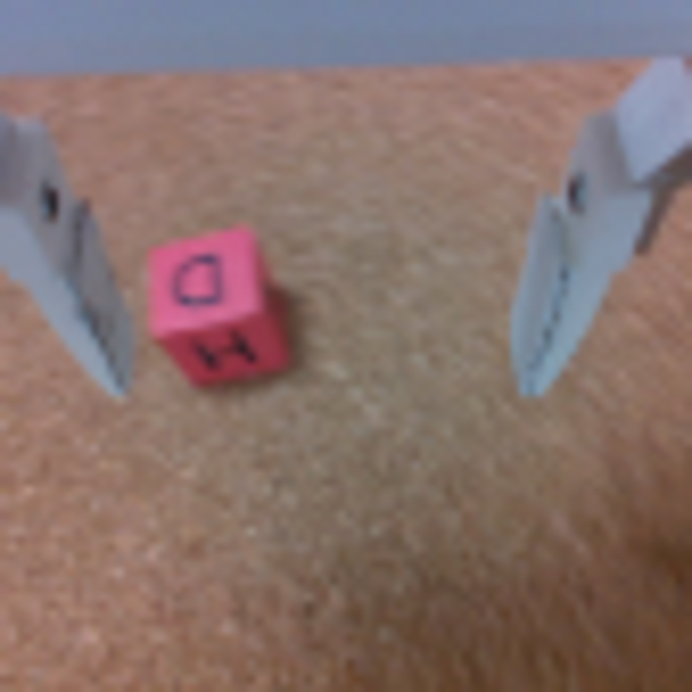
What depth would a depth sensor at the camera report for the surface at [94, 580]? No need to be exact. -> Maybe 270 mm.
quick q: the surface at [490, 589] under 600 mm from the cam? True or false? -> True
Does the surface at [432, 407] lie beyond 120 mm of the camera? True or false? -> True
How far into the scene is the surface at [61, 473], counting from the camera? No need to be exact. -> It's about 290 mm away.
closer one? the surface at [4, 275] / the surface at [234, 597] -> the surface at [234, 597]
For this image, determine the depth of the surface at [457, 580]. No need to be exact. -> Its depth is about 248 mm.
